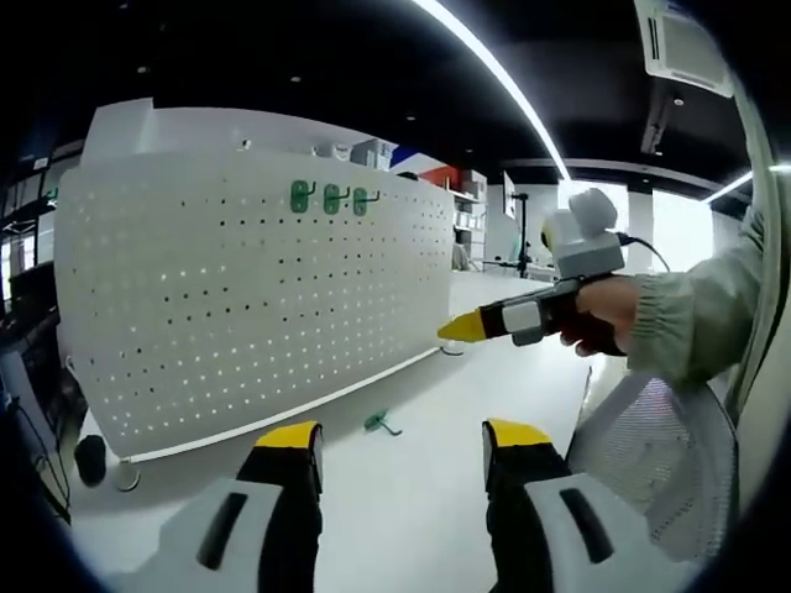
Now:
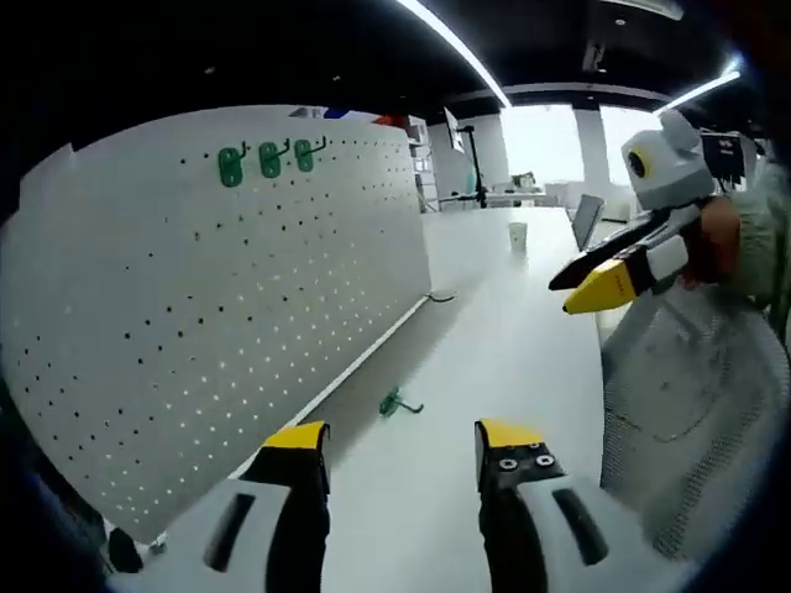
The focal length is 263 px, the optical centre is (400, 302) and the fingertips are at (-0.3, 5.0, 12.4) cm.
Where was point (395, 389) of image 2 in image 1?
[383, 412]
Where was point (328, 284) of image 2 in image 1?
[354, 313]
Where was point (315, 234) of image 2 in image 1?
[355, 268]
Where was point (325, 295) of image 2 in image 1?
[349, 321]
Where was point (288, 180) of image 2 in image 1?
[343, 220]
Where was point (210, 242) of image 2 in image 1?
[268, 251]
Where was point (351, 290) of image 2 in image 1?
[372, 324]
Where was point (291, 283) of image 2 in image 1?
[324, 302]
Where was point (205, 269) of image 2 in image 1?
[260, 270]
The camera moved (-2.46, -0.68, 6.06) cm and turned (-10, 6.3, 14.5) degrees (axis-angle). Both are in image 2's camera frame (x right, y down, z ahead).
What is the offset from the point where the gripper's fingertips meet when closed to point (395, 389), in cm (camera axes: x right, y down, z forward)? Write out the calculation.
Match in image 1: (383, 412)
Lens distortion: too large to triangulate
Depth ≈ 31.8 cm
Right of the camera ≈ -0.6 cm
Down from the camera ≈ 10.9 cm
Offset = (right, down, depth) - fingertips = (-0.6, 10.9, 31.8) - (-0.3, 5.0, 12.4) = (-0.3, 5.9, 19.4) cm
Between the fingers? no
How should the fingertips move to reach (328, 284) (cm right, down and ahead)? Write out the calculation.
Match in image 1: (354, 313)
Lens distortion: small
Corrected for the turn = (354, 313) rotated by (10, -6.3, -14.5) degrees = (322, 282)
Shift in x = 322 - 328 = -6 px, too small to triangulate
Depth ≈ 33.7 cm
Right of the camera ≈ -9.6 cm
Down from the camera ≈ -2.3 cm
Offset = (right, down, depth) - fingertips = (-9.6, -2.3, 33.7) - (-0.3, 5.0, 12.4) = (-9.3, -7.3, 21.3) cm
Between the fingers? no
